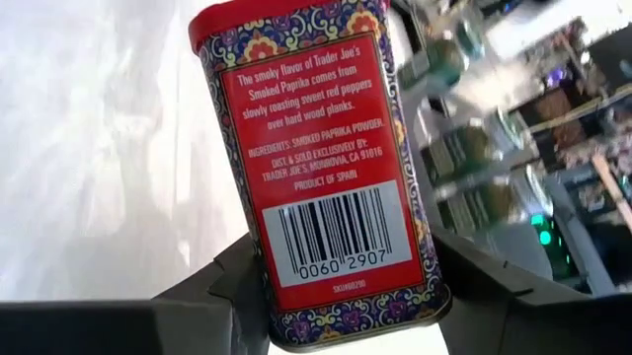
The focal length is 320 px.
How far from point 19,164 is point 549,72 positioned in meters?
3.09

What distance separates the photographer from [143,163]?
17.7cm

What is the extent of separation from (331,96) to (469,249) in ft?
0.17

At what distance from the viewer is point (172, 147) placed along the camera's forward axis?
192mm

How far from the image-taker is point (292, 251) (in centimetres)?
7.4

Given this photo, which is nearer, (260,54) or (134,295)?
(260,54)

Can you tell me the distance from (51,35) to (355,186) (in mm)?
199

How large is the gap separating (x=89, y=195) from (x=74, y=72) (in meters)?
0.07

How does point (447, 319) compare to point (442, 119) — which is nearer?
point (447, 319)

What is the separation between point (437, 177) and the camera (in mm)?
326

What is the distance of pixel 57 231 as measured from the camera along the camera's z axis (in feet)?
0.46

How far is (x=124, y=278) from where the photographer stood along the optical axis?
149mm

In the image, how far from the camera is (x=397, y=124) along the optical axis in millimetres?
73

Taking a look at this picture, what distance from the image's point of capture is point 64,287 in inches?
5.28

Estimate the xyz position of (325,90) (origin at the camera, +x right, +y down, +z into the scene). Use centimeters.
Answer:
(0.2, -2.0, 7.1)

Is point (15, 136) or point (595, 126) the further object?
point (595, 126)

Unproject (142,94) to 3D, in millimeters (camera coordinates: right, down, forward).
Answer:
(-107, -52, 193)

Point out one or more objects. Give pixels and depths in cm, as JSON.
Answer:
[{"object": "smoked paprika tin", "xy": [321, 168], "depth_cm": 7.2}]
